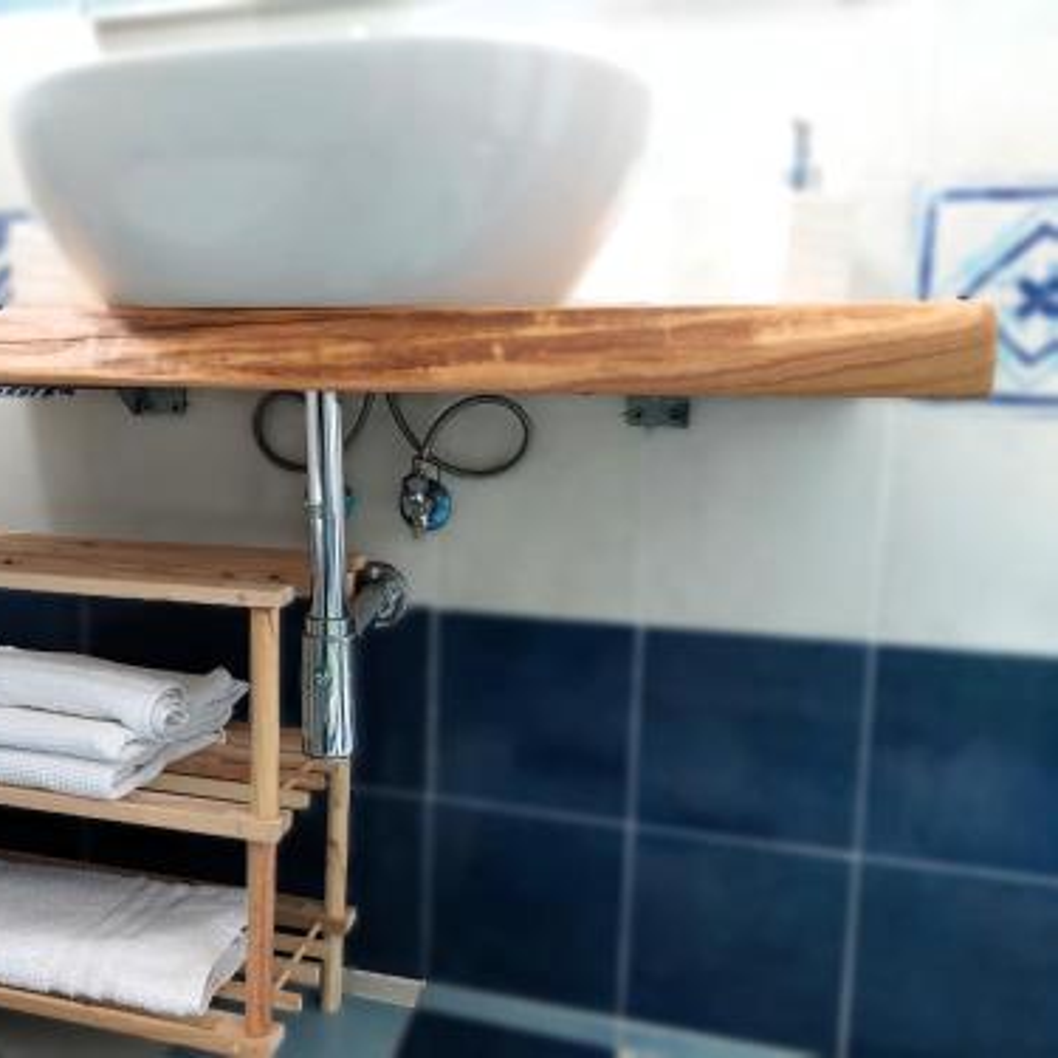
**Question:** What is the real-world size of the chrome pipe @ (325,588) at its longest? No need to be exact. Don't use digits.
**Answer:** twenty-nine centimetres

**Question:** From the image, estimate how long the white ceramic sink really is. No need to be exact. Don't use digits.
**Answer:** forty-one centimetres

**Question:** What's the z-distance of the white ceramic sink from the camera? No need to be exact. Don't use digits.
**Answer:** one hundred nine centimetres

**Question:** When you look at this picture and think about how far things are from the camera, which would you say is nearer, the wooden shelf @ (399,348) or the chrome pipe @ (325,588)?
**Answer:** the wooden shelf

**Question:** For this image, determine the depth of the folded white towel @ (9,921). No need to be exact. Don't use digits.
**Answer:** one hundred thirty-nine centimetres

